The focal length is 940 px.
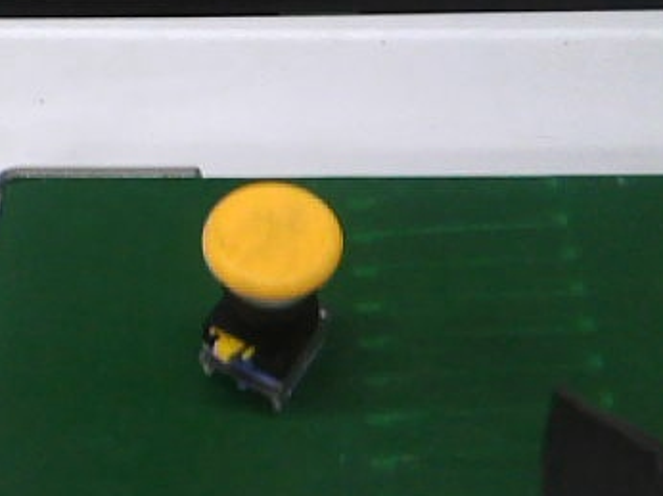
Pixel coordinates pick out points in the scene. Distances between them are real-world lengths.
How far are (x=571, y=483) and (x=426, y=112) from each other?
38.6 centimetres

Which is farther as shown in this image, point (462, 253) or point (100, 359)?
point (462, 253)

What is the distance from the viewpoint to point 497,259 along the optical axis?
0.345 meters

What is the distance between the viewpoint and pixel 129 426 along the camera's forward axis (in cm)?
29.6

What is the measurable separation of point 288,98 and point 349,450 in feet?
0.745

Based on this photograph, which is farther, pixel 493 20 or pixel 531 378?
pixel 493 20

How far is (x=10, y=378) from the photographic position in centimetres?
30.2

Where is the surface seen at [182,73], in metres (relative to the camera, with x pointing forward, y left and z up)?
(0.480, 0.076, 0.090)

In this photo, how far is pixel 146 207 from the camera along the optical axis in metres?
0.344

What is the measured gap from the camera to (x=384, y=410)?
0.307 m

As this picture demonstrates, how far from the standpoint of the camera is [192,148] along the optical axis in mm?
451

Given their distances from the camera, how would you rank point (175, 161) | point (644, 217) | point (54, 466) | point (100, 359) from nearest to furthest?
point (54, 466) → point (100, 359) → point (644, 217) → point (175, 161)

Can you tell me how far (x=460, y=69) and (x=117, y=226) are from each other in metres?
0.228

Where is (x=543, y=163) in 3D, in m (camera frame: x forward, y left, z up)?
(0.461, -0.100, 0.040)

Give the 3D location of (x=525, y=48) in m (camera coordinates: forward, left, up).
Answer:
(0.507, -0.100, 0.104)

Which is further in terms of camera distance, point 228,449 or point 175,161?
point 175,161

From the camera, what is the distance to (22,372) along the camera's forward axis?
0.996 feet

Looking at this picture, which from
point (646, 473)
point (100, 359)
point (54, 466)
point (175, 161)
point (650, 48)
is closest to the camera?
point (646, 473)

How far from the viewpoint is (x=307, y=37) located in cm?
50.2

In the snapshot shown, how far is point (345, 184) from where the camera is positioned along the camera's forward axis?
1.169ft

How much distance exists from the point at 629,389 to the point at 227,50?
0.900 feet

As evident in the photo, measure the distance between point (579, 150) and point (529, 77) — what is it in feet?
0.168

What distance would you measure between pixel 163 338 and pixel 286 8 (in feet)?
0.840
